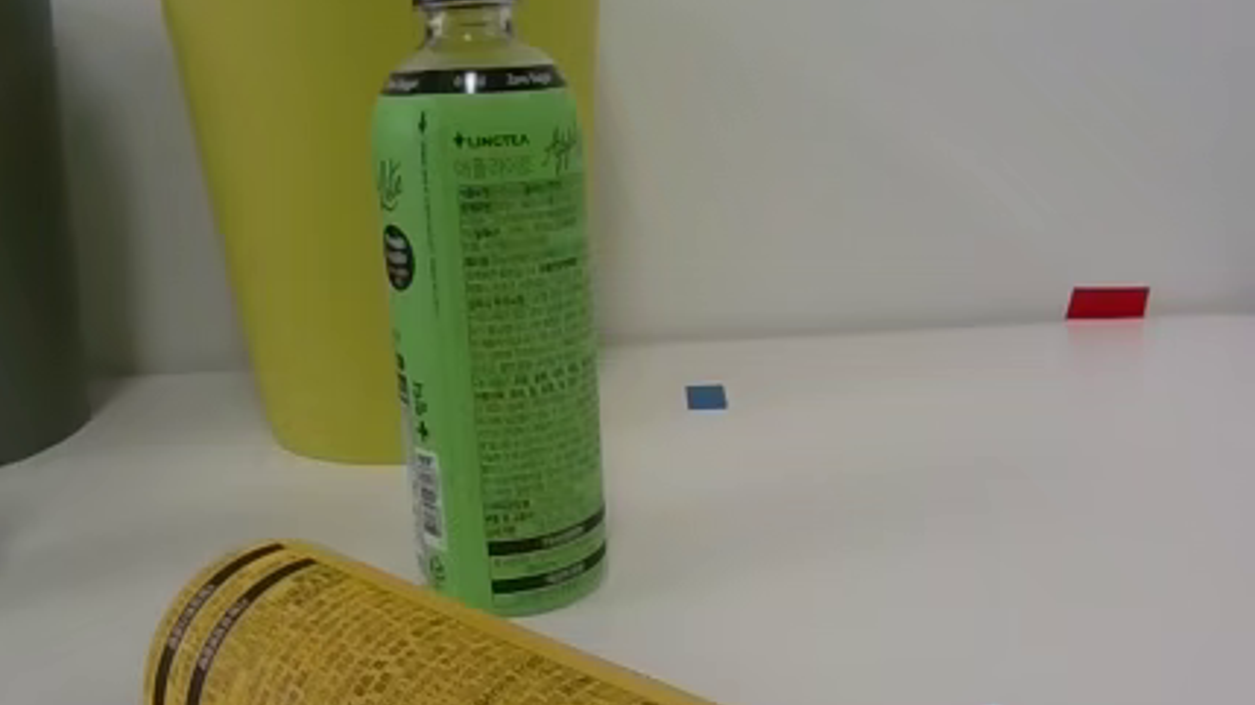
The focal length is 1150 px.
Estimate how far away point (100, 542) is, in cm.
44.7
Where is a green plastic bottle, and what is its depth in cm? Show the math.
Position in the image: (481, 171)
Edge pixels: (388, 274), (589, 261)
Size in pixels = √((589 − 388)² + (274 − 261)²) = 201 px
Actual size ≈ 6.0 cm
Distance from the camera = focal length × actual size ÷ size in pixels = 1150 × 6.0 ÷ 201 = 34.3 cm
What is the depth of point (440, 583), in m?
0.371
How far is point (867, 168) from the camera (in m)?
0.637
